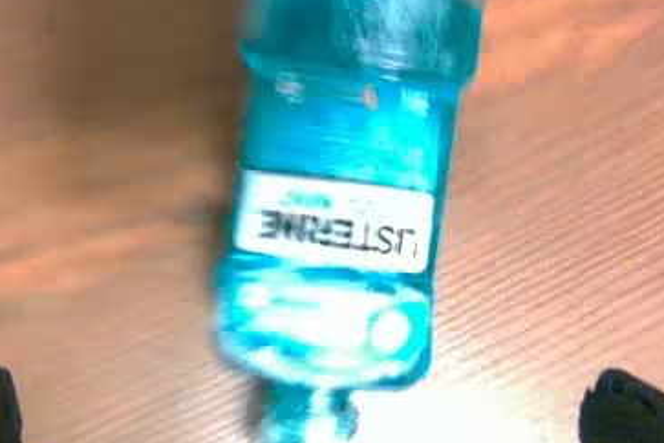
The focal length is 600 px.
The axial distance from the jaws to the bottle seen at <346, 193> is 9.9 cm.
Measured left/right from the fingertips, the bottle seen at <346, 193> sits 1.7 cm to the right.
